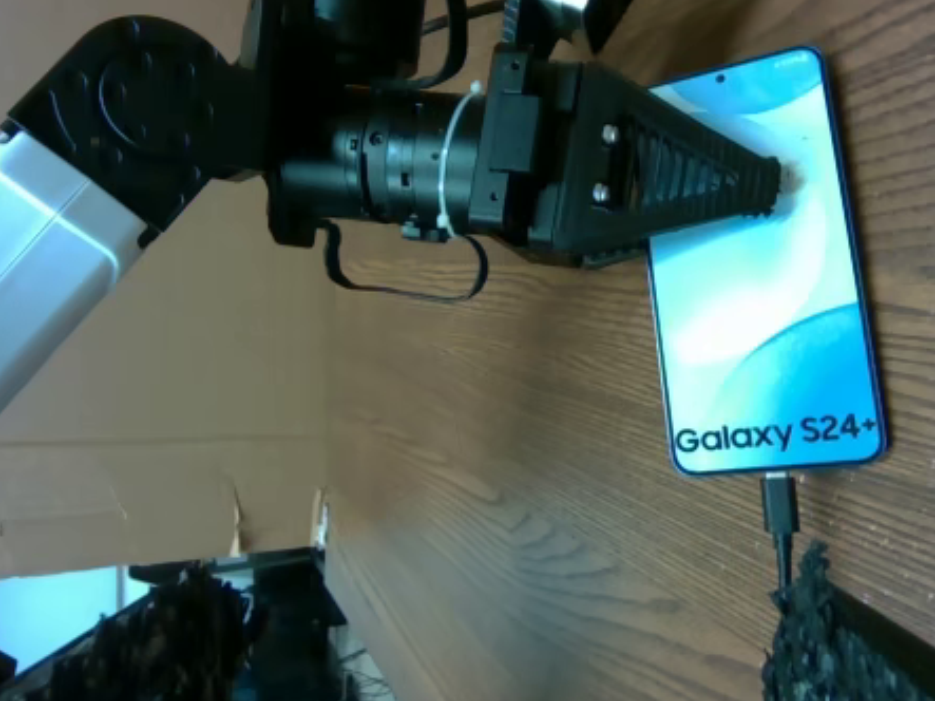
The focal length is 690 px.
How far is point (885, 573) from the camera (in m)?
0.244
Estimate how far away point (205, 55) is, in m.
0.240
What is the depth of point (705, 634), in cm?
31.7
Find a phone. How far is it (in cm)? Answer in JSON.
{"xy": [771, 391], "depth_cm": 25.8}
